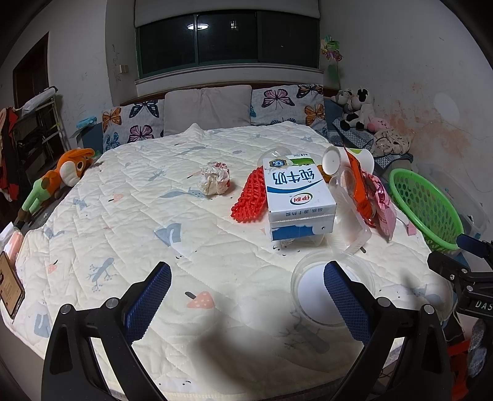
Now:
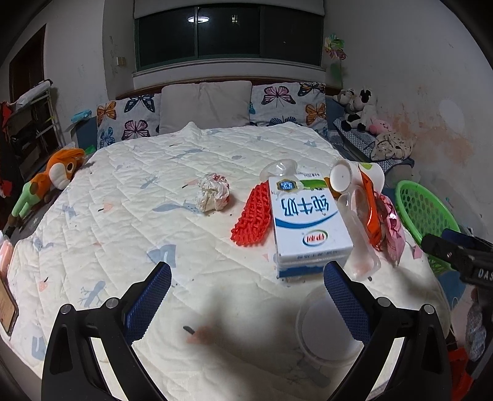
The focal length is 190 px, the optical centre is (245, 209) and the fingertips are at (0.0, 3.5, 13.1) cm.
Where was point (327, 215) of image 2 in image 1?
[312, 182]
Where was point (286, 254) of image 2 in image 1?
[275, 211]
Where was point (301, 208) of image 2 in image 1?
[289, 178]
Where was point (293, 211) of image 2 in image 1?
[282, 180]
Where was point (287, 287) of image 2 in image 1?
[282, 256]
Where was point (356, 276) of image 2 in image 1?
[349, 247]
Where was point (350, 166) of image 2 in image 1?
[339, 150]
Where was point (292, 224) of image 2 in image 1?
[281, 190]
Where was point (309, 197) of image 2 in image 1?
[297, 170]
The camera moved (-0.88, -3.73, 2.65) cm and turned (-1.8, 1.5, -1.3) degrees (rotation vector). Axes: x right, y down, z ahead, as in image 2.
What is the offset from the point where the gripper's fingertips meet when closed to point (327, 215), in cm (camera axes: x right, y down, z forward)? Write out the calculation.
In image 1: (312, 182)
Lens distortion: small
With the camera's turn undone = (312, 182) rotated by (1.8, -1.5, 1.3) degrees = (307, 178)
Shift in y = 178 − 215 = -37 px
Pixels from centre = 178 − 209 = -31 px
Depth = (focal length × move down − pixels from centre × move ahead) ÷ shift = (190 × (-3.73) − (-31) × 2.65) ÷ (-37) = (-708.7 − (-82.15)) ÷ (-37) = -626.55 ÷ (-37) = 16.9 cm
Right of the camera ≈ 7.7 cm
Down from the camera ≈ 0.6 cm
From the fingertips = (right, down, depth) − fingertips = (7.7, 0.6, 16.9) − (0.0, 3.5, 13.1) = (7.7, -2.9, 3.8) cm
If I closed now, would that point be between the fingertips? no
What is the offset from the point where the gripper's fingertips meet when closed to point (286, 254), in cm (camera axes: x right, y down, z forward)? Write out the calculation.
In image 1: (275, 211)
Lens distortion: small
With the camera's turn undone = (275, 211) rotated by (1.8, -1.5, 1.3) degrees = (270, 206)
Shift in y = 206 − 254 = -48 px
Pixels from centre = 206 − 209 = -3 px
Depth = (focal length × move down − pixels from centre × move ahead) ÷ shift = (190 × (-3.73) − (-3) × 2.65) ÷ (-48) = (-708.7 − (-7.95)) ÷ (-48) = -700.75 ÷ (-48) = 14.6 cm
Right of the camera = (x − centre x) × depth ÷ focal length = (286 − 245) × 14.6 ÷ 190 = 3.2 cm
Down from the camera = (y − centre y) × depth ÷ focal length = (254 − 209) × 14.6 ÷ 190 = 3.5 cm
From the fingertips = (right, down, depth) − fingertips = (3.2, 3.5, 14.6) − (0.0, 3.5, 13.1) = (3.2, 0.0, 1.5) cm
If I closed now, would that point be between the fingertips? maybe
